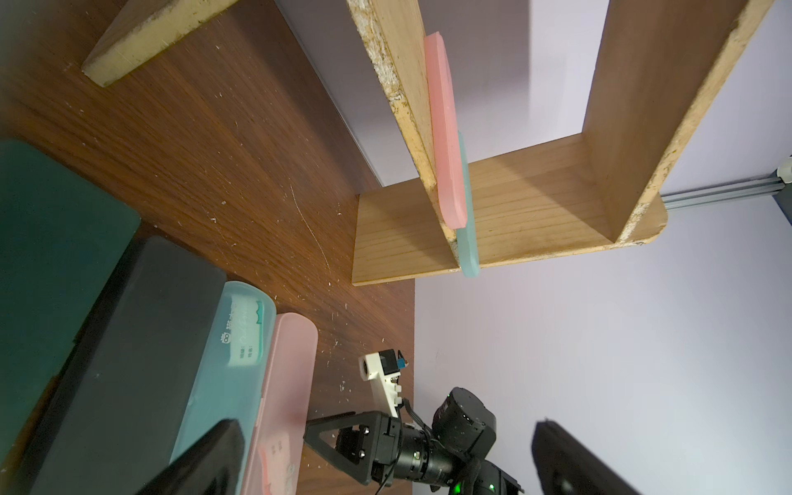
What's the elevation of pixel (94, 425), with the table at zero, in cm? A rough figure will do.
3
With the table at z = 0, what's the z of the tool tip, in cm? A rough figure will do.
23
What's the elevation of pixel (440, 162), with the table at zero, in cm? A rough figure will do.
23
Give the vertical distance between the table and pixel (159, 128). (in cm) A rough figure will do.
0
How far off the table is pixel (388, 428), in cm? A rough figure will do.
13
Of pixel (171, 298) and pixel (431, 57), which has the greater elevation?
pixel (431, 57)
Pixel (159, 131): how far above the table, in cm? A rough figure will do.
0
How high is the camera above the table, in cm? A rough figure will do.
27
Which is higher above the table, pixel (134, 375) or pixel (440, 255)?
pixel (440, 255)
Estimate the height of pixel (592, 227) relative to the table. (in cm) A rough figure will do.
40
